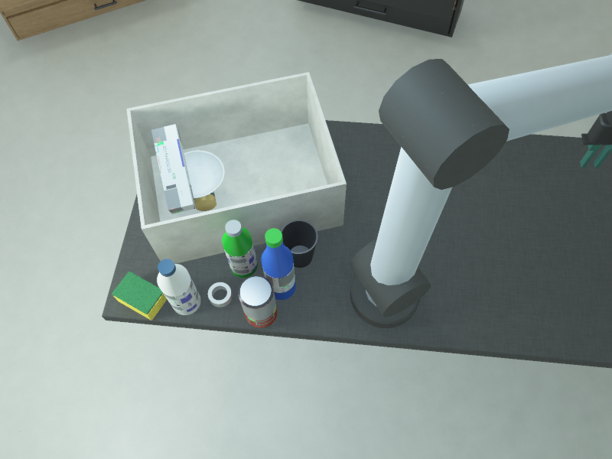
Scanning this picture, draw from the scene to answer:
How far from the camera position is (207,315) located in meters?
1.157

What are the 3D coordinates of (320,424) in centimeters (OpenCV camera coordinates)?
(4.5, 58.8, 170.5)

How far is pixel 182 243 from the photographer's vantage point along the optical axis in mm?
1146

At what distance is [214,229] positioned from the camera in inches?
44.36

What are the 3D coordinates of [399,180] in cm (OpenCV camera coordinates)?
(12.7, -6.6, 76.5)

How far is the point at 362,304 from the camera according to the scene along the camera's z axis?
1.124 metres

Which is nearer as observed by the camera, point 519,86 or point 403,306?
point 519,86

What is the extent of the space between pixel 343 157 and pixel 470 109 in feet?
2.325

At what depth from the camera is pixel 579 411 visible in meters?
1.706

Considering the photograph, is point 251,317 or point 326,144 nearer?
point 251,317

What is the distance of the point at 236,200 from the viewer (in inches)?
50.44

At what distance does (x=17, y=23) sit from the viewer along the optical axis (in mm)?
2418

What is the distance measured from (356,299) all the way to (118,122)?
153.3 cm

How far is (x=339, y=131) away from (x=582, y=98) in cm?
67.7

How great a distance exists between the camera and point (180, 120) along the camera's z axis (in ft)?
4.137

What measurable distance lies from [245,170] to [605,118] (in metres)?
0.752

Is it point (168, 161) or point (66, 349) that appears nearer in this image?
point (168, 161)
